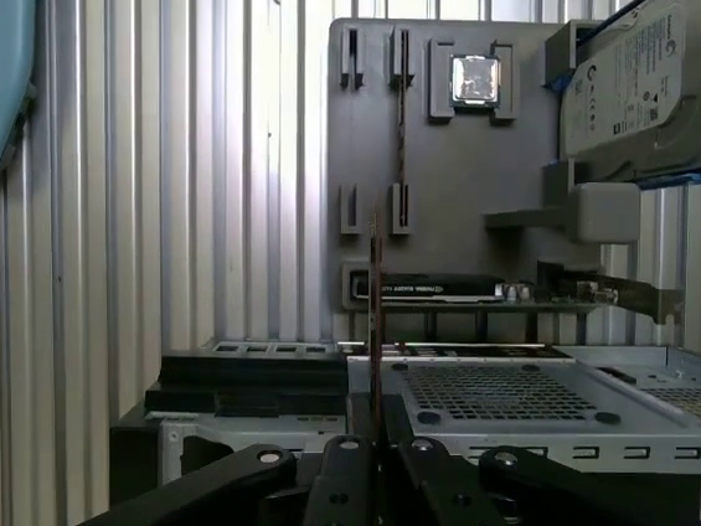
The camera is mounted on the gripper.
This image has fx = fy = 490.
How far back from the lens is pixel (426, 210)? Measure in centimeters. Round it. 36
Estimate the camera's range to pixel (264, 447). Measure in centimeters. Round it. 11
Tell me the distance between pixel (264, 447) and pixel (426, 210). Measure in centimeters. Round it. 27
